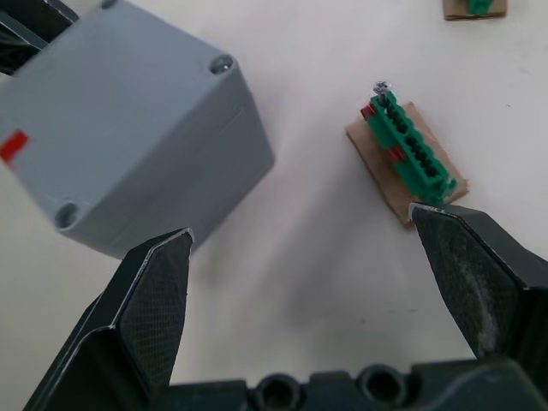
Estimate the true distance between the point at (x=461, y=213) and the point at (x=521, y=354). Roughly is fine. 32 mm
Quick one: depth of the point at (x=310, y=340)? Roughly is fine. 113 mm
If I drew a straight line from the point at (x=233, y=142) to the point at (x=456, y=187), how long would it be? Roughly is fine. 83 mm
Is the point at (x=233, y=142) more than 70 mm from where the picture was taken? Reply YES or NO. YES
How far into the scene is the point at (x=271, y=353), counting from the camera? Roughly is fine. 113 mm
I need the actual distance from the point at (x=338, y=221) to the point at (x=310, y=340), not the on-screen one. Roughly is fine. 45 mm
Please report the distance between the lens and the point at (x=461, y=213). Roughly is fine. 80 mm
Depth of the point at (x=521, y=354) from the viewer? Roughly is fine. 60 mm
